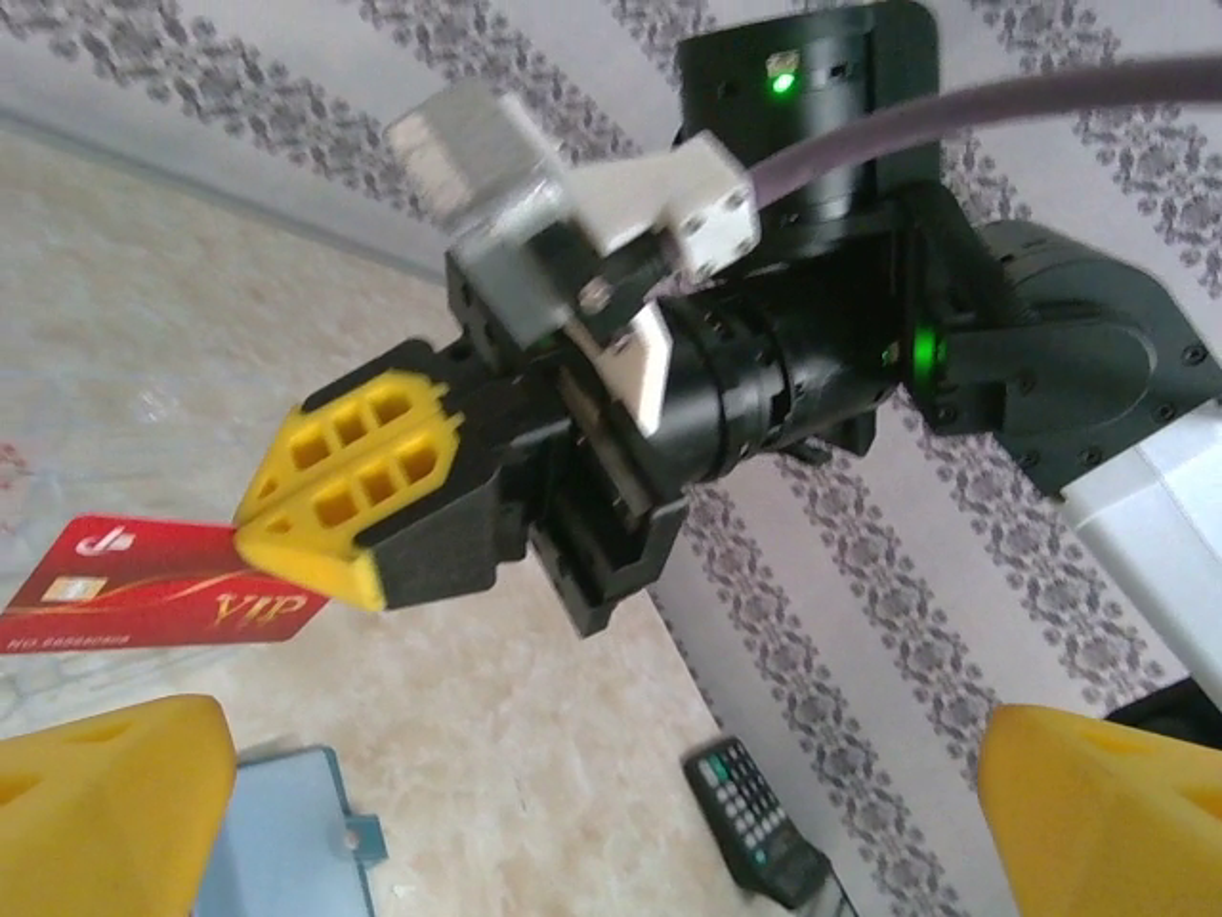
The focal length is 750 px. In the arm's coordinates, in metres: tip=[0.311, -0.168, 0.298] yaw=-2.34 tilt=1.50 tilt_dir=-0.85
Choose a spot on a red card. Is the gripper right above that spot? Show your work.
Red card: at (153, 583)
Spot straight below the gripper: below the picture
Offset right in the picture ≈ -0.040 m
Offset up in the picture ≈ 0.077 m
Picture right, in the arm's axes = (cos(yaw), sin(yaw)) = (cos(-2.34), sin(-2.34)) = (-0.696, -0.718)
Picture up, in the arm's axes = (-sin(yaw), cos(yaw)) = (0.718, -0.696)
Move = offset right * picture right + offset up * picture up = -0.040 * (-0.696, -0.718) + 0.077 * (0.718, -0.696) = (0.083, -0.025) m
Goal = tip + move = (0.311, -0.168) + (0.083, -0.025) = (0.394, -0.193) m
Length of the move = sqrt(0.083^2 + (-0.025)^2) = 0.087 m
Lined up (within 0.02 m)? 0.087 >= 0.02, so no
